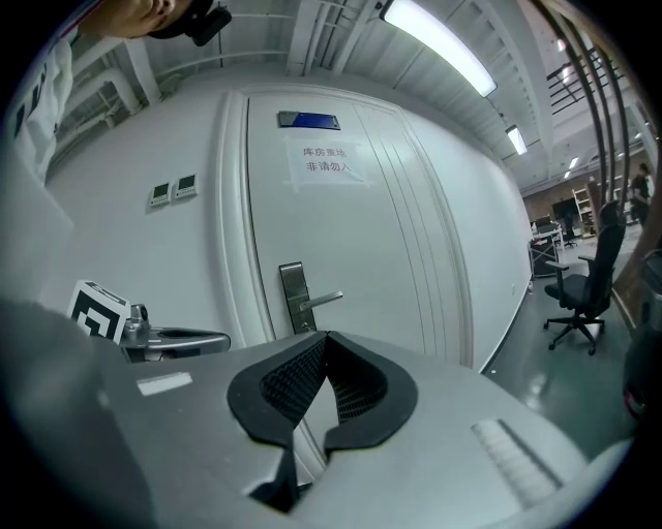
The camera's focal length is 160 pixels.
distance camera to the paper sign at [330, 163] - 54.8 cm
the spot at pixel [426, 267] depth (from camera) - 61.9 cm
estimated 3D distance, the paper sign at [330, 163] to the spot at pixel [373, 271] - 44.1 cm
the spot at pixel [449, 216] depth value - 70.6 cm
